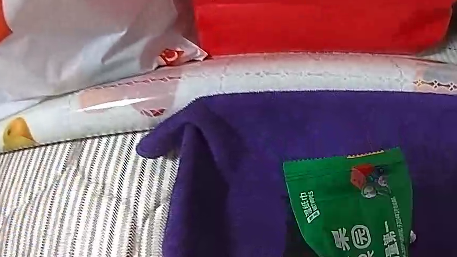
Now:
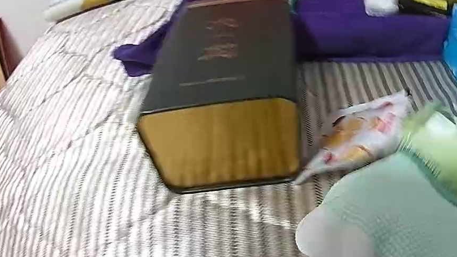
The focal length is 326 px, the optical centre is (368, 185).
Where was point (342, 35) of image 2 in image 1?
out of view
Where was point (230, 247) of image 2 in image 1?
out of view
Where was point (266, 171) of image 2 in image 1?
out of view
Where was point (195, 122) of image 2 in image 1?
out of view
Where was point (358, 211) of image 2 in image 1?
out of view
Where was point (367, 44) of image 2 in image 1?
out of view
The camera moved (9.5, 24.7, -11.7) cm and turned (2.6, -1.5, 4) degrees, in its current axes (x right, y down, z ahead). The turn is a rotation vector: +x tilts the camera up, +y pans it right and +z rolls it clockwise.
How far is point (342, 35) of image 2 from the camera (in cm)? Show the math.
Same point in image 1: out of view, so can't triangulate
Estimated depth ≈ 23.3 cm
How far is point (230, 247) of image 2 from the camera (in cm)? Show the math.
Same point in image 1: out of view, so can't triangulate
Estimated depth ≈ 15.4 cm
